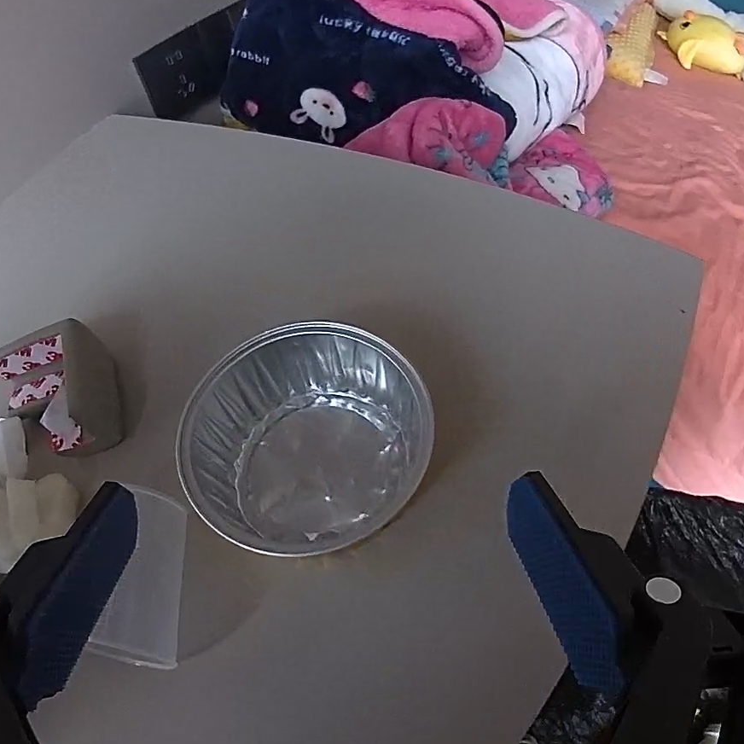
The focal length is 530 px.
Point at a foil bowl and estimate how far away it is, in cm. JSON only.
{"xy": [307, 438], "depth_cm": 19.8}
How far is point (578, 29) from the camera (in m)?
0.608
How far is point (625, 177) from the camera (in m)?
0.641
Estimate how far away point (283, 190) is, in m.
0.298
